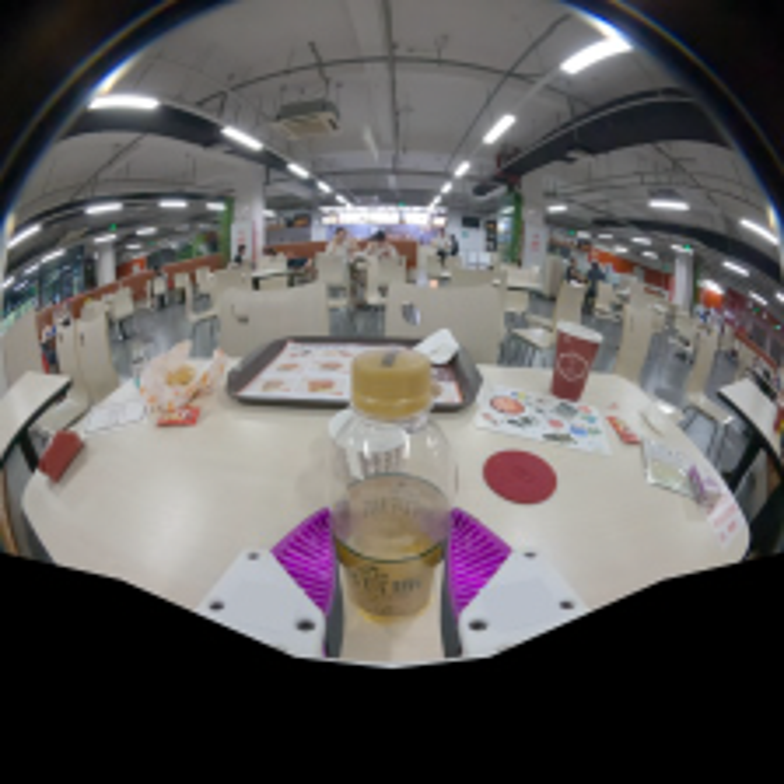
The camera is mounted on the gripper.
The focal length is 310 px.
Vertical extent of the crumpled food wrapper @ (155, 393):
6.4 centimetres.
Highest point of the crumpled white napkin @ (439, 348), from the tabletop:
4.8 centimetres.
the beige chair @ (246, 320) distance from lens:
80.0 centimetres.
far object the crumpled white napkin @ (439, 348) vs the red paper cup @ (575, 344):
The crumpled white napkin.
